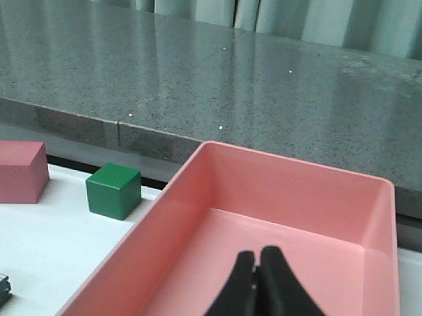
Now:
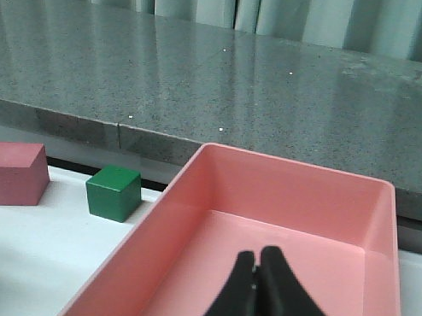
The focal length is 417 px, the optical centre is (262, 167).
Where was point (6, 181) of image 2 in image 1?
[6, 179]
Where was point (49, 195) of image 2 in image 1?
[48, 193]
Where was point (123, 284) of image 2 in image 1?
[123, 282]
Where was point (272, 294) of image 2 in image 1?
on the gripper
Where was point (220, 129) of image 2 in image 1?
[220, 127]
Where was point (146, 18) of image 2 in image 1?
[146, 16]
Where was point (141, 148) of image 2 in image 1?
[141, 146]
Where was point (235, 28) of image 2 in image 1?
[234, 26]
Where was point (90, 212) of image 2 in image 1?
[90, 210]
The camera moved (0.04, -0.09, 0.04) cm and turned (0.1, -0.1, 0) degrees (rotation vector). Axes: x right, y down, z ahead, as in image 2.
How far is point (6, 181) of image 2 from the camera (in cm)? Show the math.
In image 1: (6, 179)
Lens distortion: small
Without the rotation = (6, 179) rotated by (-0.1, 0.1, 0) degrees = (7, 180)
Shift in x = 7 - 6 = 1 px, too small to triangulate
Estimated depth ≈ 53.1 cm
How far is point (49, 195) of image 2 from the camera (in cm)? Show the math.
In image 1: (48, 193)
Lens distortion: small
Without the rotation = (48, 193) rotated by (-0.1, 0.1, 0) degrees = (49, 194)
Shift in y = 194 - 195 = -1 px, too small to triangulate
Estimated depth ≈ 57.0 cm
